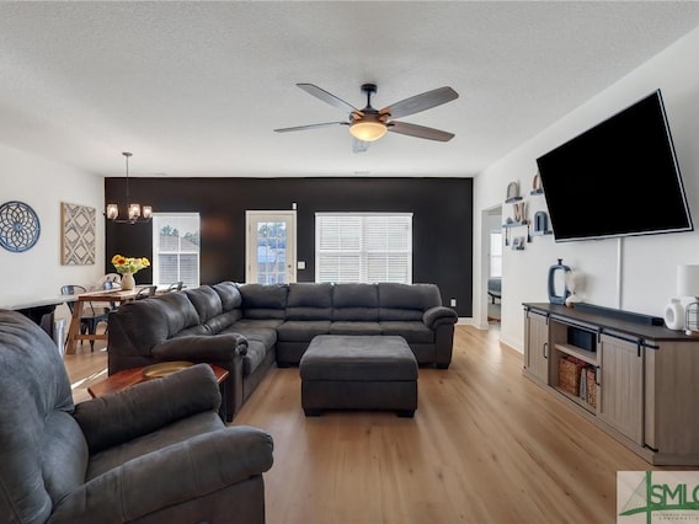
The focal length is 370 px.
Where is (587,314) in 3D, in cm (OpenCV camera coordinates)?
(203, 44, 313)

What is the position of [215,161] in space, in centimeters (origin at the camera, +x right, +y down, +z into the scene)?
(-207, -156, 569)

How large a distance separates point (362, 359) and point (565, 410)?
175cm

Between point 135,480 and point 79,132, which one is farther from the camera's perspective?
point 79,132

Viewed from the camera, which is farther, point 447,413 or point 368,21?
point 447,413

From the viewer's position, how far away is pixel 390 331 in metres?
4.36

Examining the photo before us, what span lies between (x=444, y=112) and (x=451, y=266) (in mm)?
3671

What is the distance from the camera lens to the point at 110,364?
9.64 feet

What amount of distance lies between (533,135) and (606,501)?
3840 mm

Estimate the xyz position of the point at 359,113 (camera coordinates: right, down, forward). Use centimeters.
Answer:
(8, -115, 283)

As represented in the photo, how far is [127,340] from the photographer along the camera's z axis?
293 cm

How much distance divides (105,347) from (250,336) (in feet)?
8.95

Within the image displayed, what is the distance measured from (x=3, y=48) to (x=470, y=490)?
4.19 meters

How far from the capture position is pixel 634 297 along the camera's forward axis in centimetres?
291

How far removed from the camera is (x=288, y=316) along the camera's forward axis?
4863mm

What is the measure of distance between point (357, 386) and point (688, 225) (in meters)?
2.49

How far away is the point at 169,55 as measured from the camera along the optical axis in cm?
265

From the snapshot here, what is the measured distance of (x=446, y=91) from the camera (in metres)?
2.44

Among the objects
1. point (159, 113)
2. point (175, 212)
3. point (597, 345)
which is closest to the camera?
point (597, 345)

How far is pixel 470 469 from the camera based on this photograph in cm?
221

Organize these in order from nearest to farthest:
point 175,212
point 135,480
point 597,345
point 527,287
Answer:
point 135,480
point 597,345
point 527,287
point 175,212

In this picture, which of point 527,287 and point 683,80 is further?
point 527,287

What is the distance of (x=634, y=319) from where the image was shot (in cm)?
275
